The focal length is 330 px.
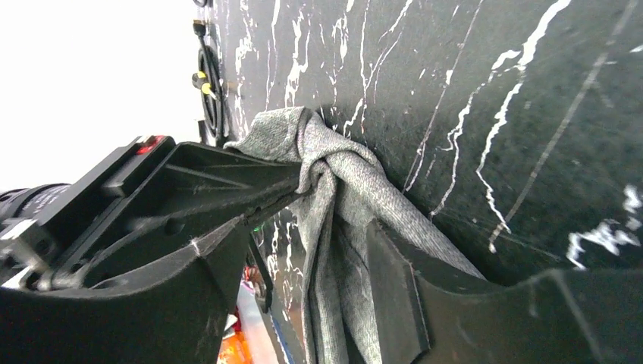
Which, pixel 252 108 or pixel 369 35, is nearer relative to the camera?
pixel 369 35

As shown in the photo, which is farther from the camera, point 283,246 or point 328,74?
point 283,246

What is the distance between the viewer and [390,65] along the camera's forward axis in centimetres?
13.5

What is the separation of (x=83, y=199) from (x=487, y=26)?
0.171m

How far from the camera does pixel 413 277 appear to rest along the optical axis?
80mm

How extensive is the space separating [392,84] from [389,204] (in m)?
0.050

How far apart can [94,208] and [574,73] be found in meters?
0.185

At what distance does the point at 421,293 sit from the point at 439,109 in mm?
70

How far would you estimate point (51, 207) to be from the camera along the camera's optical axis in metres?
0.136

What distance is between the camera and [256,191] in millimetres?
172

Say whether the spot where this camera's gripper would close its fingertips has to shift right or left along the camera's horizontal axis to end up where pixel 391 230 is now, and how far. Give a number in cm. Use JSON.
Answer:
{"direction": "right", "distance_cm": 3.4}

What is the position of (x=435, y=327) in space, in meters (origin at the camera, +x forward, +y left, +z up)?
(0.064, -0.022, -0.028)

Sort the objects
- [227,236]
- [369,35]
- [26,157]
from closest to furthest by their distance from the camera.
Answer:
[227,236]
[369,35]
[26,157]

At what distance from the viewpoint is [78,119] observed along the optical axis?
538mm

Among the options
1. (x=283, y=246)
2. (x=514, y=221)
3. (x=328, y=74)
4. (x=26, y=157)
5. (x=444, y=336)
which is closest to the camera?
(x=444, y=336)

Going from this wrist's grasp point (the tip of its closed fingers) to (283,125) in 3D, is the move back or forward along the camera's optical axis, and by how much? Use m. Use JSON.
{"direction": "forward", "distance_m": 0.030}

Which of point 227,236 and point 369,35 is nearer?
point 227,236

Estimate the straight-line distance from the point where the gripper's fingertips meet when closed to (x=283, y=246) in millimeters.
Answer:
174

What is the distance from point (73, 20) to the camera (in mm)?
457

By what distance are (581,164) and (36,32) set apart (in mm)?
621

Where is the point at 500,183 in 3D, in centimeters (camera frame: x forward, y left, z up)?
(10.1, -5.5, 0.0)

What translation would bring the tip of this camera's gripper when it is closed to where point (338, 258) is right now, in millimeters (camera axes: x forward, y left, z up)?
(30, -17, -22)

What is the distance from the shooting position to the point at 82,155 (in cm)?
57.7

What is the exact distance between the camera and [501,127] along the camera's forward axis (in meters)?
0.097

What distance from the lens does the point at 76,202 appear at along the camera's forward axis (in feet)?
0.462

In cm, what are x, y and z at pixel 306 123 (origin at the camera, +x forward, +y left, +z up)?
(18.0, 0.8, 3.4)

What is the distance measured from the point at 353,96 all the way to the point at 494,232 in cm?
9.1
